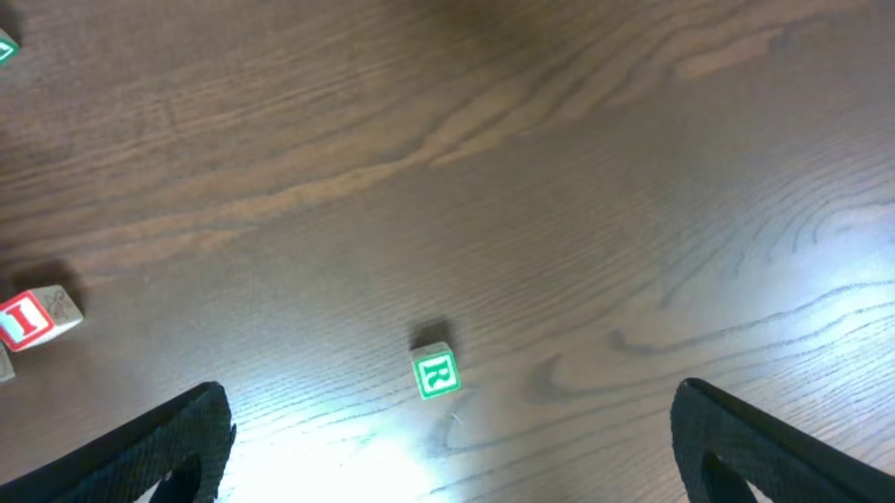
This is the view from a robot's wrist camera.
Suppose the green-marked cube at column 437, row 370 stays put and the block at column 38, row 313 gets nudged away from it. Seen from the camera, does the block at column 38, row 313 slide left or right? left
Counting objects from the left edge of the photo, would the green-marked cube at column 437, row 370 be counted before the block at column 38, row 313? no
